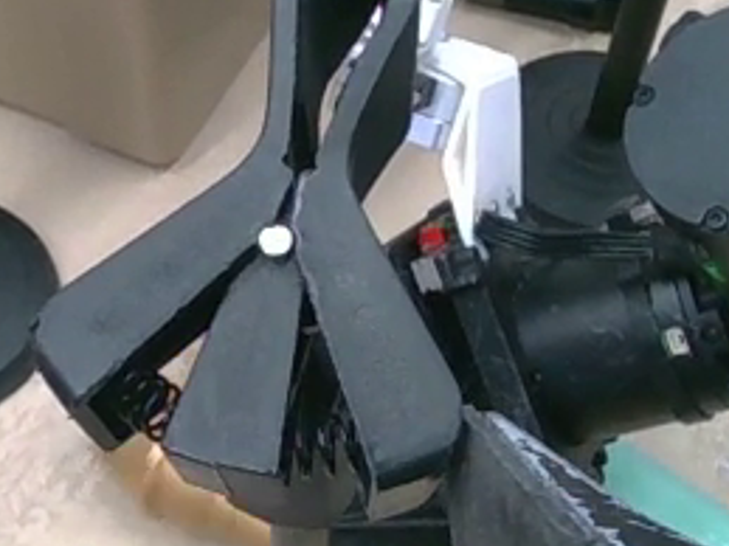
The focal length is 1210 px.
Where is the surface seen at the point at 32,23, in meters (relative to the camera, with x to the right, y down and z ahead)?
(-0.138, -0.103, 0.487)

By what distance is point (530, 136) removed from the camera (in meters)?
0.547

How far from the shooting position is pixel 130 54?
1.558 feet

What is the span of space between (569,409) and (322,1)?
0.214m

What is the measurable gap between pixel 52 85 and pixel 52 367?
0.408 meters

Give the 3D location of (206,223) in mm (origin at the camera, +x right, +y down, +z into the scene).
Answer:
(-19, -6, 142)

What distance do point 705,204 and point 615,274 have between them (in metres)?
0.064

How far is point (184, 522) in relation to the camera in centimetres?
44.6

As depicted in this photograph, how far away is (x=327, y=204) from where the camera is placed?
14.2 cm

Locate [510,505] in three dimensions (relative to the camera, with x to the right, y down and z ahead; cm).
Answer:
(1.4, 2.3, 12.1)

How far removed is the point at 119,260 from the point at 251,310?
0.057ft

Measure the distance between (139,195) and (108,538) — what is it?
162 mm

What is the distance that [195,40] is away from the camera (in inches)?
19.65

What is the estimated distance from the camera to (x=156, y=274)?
14.2 cm

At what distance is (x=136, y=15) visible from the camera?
0.452m

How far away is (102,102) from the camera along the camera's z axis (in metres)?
0.515

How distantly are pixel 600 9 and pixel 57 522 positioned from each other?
35.3 centimetres

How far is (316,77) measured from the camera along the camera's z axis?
14.9 cm
